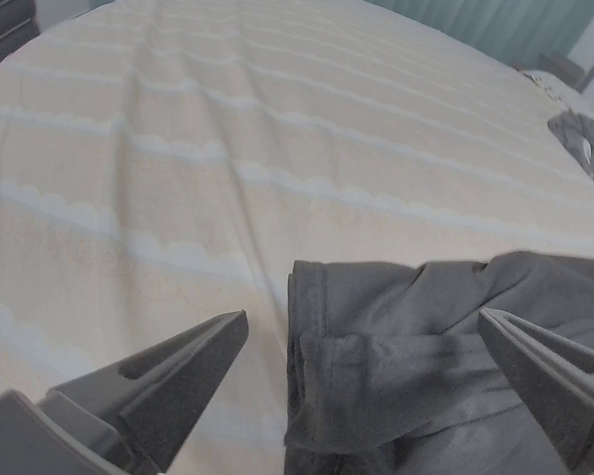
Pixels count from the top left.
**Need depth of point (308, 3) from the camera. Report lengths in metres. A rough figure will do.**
Approximately 0.49 m.

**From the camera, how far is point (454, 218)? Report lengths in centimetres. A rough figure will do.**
Approximately 19 cm.

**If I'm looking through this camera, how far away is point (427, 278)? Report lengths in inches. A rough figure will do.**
Approximately 6 in.

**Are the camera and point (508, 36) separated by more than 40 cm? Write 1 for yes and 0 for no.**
1

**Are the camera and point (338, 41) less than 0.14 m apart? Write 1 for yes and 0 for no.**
0

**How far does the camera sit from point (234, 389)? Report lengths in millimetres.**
Approximately 114 mm.

